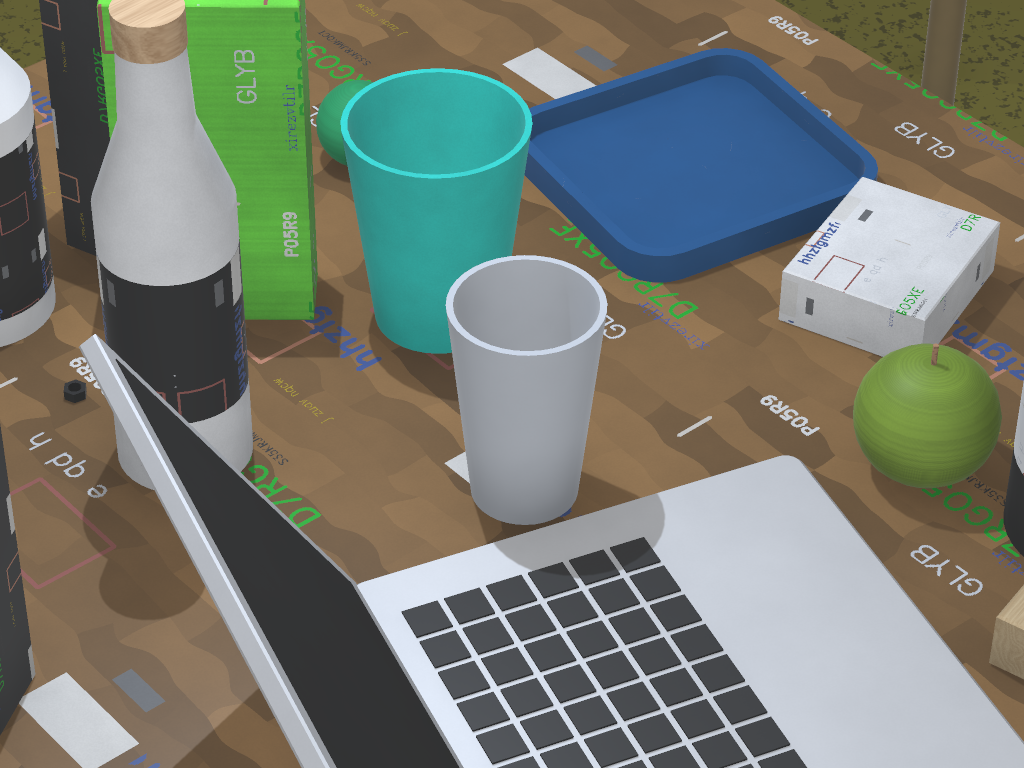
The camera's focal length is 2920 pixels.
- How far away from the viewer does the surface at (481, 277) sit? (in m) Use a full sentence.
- The z-distance from the camera to the surface at (481, 277) is 1.23 m.
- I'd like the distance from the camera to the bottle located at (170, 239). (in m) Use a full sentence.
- Looking through the camera, the bottle located at (170, 239) is about 1.19 m away.
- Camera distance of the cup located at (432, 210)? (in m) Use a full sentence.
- The distance from the camera to the cup located at (432, 210) is 1.28 m.
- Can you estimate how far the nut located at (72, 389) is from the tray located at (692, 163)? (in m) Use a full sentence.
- From the tray located at (692, 163) to the nut located at (72, 389) it is 0.34 m.
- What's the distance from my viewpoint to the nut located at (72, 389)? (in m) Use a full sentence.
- Measured from the camera, the nut located at (72, 389) is 1.33 m away.
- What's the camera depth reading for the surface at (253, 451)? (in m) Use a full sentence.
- From where the picture was taken, the surface at (253, 451) is about 1.30 m away.
